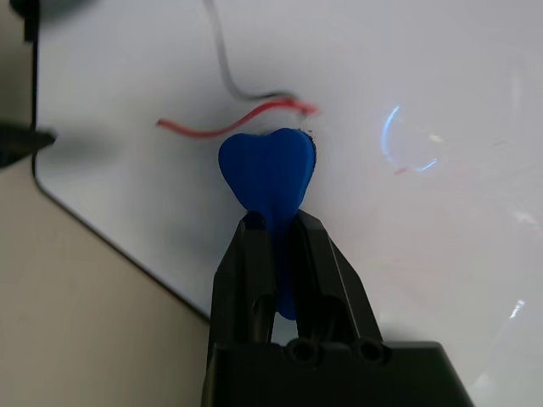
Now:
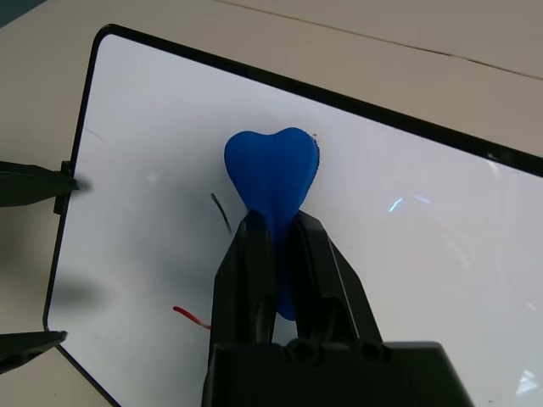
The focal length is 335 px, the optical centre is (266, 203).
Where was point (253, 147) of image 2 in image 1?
moved
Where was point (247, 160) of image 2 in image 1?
moved
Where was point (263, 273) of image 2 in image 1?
on the gripper
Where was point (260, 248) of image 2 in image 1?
on the gripper
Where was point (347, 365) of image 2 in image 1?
on the gripper
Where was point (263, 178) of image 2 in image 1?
moved
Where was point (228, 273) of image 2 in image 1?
on the gripper
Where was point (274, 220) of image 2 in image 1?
moved
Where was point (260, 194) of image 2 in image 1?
moved
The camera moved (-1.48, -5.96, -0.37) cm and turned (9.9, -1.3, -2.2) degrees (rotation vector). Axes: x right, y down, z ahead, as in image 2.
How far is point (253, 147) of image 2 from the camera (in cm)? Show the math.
In image 1: it moved, so can't triangulate
Depth by eye ~ 12.3 cm
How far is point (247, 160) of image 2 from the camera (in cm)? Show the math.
In image 1: it moved, so can't triangulate
Depth by eye ~ 12.3 cm
